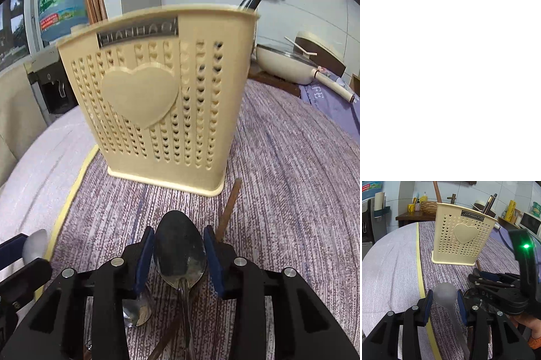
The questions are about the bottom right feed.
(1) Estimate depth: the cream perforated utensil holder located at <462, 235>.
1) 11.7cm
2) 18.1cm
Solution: 2
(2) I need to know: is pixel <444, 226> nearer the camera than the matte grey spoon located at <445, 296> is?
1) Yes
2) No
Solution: 2
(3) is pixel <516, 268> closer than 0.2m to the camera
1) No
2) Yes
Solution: 1
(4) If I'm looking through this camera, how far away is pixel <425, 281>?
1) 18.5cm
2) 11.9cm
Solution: 1
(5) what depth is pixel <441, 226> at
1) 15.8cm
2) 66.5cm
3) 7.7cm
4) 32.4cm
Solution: 1
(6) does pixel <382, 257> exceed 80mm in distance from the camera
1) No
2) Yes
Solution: 2
